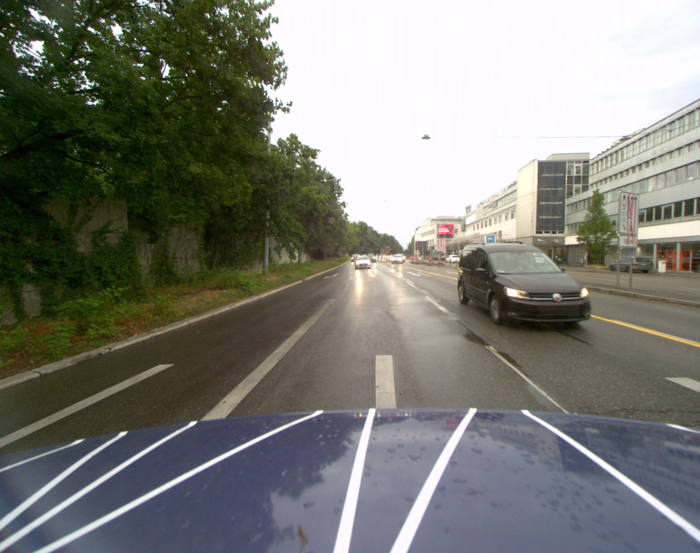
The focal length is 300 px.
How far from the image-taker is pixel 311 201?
1159 inches

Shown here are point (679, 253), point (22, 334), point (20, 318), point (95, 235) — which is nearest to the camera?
point (22, 334)

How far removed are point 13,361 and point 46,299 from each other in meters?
3.62

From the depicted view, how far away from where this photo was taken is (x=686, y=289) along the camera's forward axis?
12.5 m

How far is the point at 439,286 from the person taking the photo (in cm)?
1439

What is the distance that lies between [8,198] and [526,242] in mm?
62840

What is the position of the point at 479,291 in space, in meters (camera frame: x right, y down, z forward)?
(3.15, 0.35, 7.01)

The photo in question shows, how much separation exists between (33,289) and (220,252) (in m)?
10.6

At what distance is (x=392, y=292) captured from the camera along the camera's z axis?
1268cm

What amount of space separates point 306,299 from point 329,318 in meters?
4.06

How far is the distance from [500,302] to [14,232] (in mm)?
10856

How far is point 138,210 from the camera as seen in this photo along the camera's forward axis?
513 inches

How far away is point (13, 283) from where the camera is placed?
24.8 ft

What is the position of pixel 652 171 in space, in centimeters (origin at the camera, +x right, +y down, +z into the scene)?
(3422, -1180, 3036)

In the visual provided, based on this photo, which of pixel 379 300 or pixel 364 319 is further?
pixel 379 300

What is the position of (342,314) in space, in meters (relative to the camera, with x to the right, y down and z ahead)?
(-0.16, 1.06, 8.63)

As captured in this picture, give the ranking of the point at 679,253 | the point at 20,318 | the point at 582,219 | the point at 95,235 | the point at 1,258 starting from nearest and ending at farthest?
the point at 1,258
the point at 20,318
the point at 95,235
the point at 679,253
the point at 582,219

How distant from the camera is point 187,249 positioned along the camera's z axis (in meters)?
13.9

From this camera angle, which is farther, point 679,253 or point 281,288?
point 679,253

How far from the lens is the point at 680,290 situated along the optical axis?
12027 millimetres

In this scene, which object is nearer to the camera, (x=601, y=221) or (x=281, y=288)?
(x=281, y=288)

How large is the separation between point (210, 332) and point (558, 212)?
60.3 m

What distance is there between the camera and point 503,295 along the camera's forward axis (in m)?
5.91
